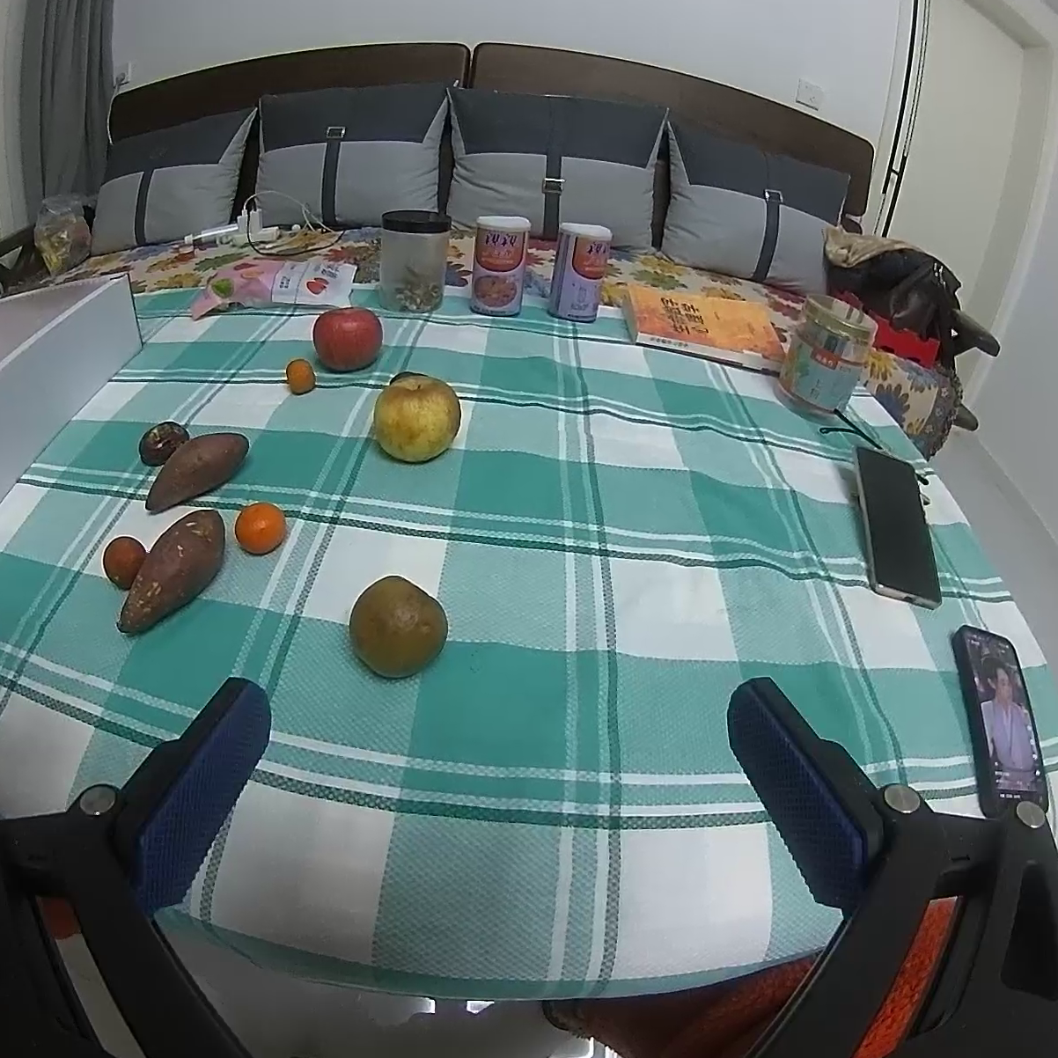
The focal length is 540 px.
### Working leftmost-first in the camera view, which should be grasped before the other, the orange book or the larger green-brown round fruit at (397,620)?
the larger green-brown round fruit

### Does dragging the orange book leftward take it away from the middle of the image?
no

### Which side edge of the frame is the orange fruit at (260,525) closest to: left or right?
left

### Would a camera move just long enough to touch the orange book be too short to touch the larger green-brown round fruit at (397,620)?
no

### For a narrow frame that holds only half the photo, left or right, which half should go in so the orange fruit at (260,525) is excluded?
right

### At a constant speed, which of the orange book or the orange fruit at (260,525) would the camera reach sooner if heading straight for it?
the orange fruit

